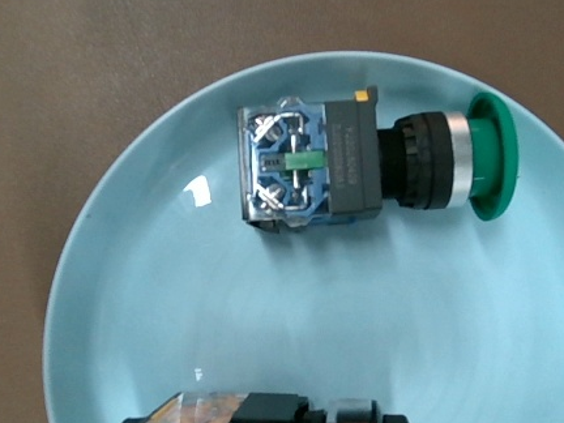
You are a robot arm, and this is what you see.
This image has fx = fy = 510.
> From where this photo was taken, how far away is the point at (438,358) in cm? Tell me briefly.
16.6 centimeters, roughly.
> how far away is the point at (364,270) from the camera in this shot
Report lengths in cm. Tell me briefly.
Somewhere near 16.8 centimeters.
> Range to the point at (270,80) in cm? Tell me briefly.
Maybe 15.9 centimeters.
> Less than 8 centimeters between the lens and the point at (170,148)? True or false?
false
